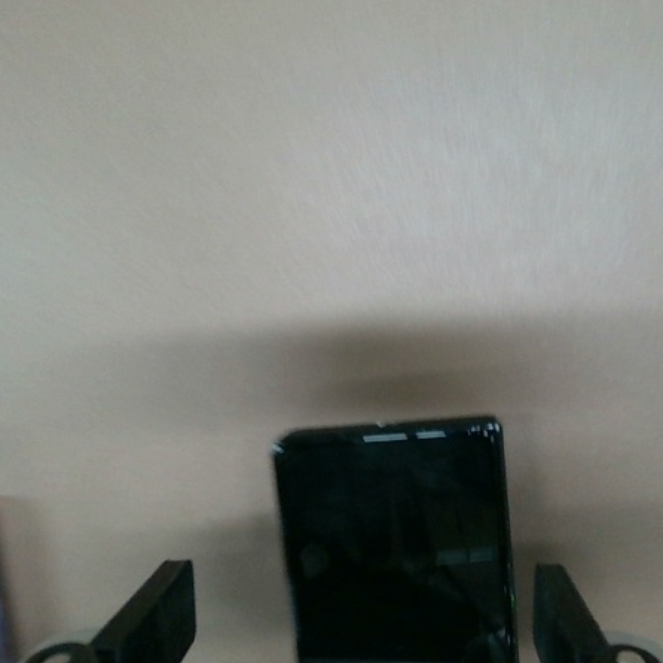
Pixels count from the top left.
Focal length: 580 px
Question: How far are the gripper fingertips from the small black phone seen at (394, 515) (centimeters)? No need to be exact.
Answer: approximately 2 centimeters

